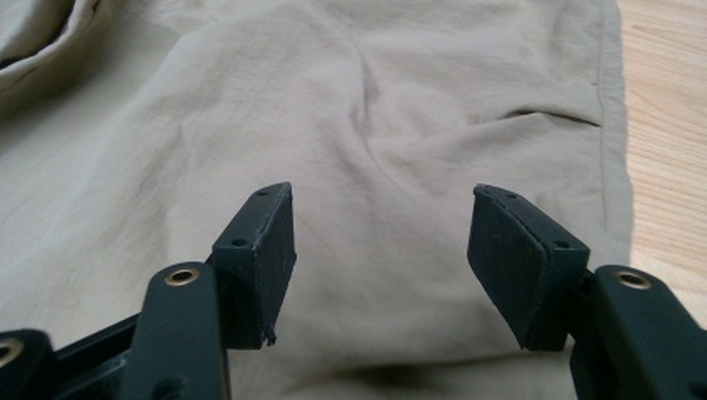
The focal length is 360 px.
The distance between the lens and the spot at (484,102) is 17.8 centimeters.
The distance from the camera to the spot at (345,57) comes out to 19.4 centimeters.
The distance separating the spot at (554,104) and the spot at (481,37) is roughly 5.9 centimeters.
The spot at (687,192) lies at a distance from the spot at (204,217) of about 19.7 centimeters.
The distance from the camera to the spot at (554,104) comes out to 17.5 centimeters.
